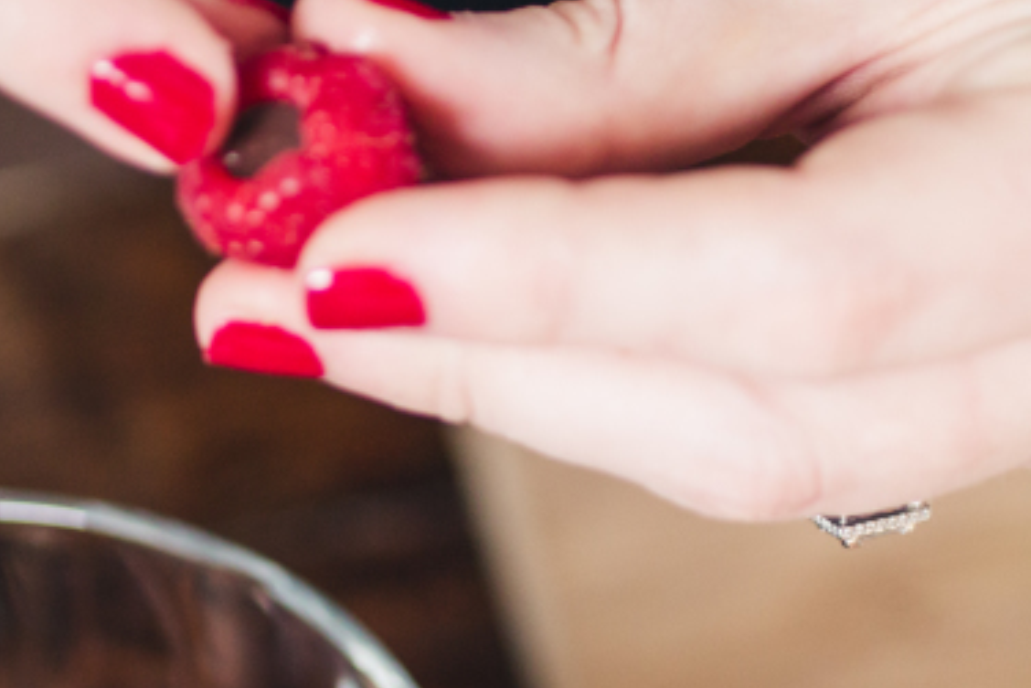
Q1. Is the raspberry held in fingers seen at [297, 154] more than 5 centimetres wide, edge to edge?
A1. No

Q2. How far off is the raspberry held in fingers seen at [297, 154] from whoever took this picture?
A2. About 18.9 centimetres

